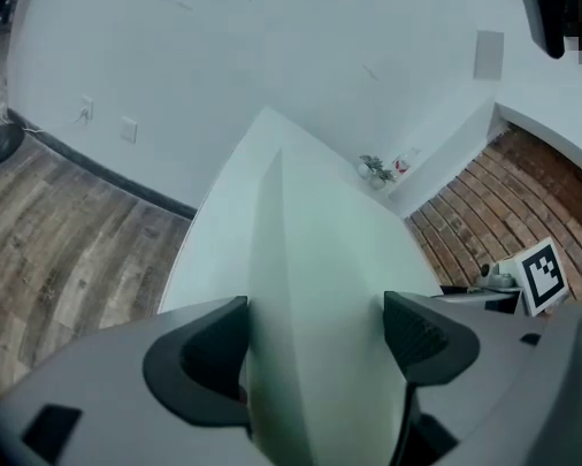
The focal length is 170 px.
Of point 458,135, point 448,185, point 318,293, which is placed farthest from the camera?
point 448,185

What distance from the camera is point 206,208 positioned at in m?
0.15

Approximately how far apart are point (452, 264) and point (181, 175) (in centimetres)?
122.3

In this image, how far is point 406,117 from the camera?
52.9 centimetres

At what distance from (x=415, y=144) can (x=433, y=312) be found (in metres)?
0.83

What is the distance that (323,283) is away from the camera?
80 millimetres

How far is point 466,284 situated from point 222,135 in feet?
3.60

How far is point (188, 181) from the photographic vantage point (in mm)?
753

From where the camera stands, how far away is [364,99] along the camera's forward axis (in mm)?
500

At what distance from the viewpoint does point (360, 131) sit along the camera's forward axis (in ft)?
1.95

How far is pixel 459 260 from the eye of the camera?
0.48 meters

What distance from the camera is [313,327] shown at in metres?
0.07

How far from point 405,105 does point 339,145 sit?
33.1 centimetres

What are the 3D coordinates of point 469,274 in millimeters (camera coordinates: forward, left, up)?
(437, -647, -177)

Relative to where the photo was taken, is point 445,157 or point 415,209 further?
point 415,209

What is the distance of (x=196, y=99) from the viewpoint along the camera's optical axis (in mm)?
503

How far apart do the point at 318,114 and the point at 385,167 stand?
13.26 inches

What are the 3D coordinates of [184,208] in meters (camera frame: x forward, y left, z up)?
(0.864, 0.563, 0.116)

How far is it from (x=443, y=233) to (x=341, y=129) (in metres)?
0.62

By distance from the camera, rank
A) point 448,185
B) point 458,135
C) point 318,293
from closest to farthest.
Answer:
point 318,293, point 458,135, point 448,185

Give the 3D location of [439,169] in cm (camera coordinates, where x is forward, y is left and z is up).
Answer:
(56.1, -65.1, 27.2)

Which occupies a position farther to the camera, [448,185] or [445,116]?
[448,185]

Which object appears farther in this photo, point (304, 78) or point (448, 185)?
point (448, 185)
